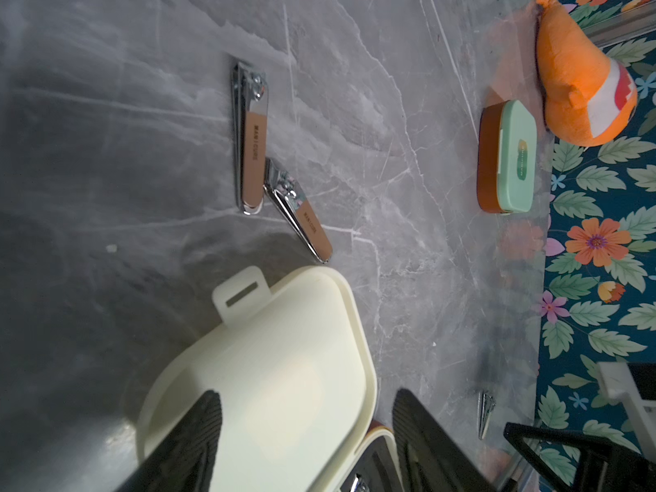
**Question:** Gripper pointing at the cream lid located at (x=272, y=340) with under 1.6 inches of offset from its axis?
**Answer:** yes

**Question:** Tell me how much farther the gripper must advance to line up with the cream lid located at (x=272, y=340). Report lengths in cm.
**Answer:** about 3.2 centimetres

